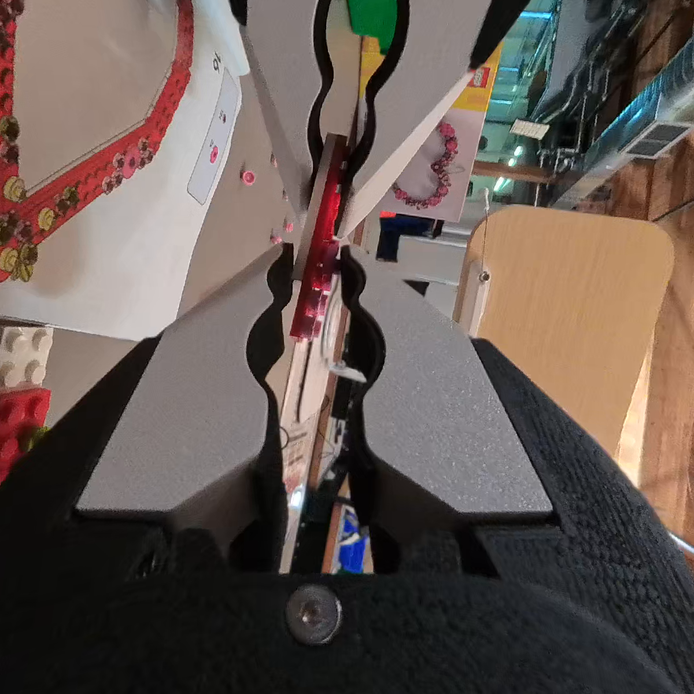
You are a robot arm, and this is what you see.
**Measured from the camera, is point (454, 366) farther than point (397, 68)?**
no

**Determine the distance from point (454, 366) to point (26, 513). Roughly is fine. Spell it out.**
seven centimetres

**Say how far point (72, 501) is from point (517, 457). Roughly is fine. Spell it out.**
seven centimetres

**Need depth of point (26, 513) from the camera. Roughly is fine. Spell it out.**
six centimetres

